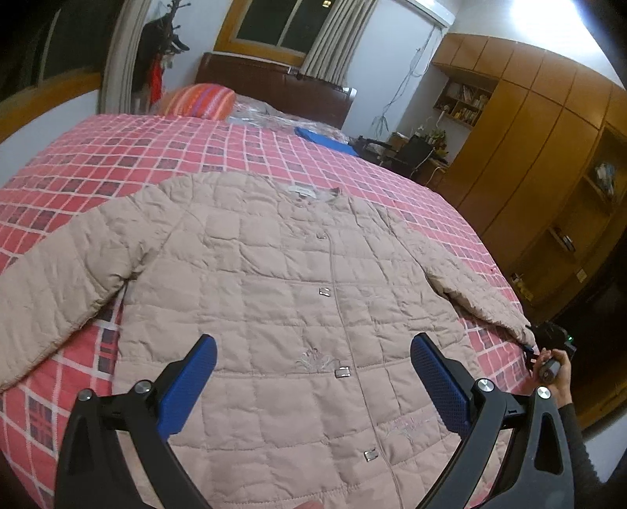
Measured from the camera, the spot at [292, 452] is 0.167 meters away.
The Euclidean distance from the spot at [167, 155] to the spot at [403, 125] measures 3.470 meters.
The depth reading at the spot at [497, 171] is 1.518 meters.
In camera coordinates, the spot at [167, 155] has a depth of 0.429 meters.
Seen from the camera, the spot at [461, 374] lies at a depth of 0.075 meters.
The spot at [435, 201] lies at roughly 0.879 meters from the camera.
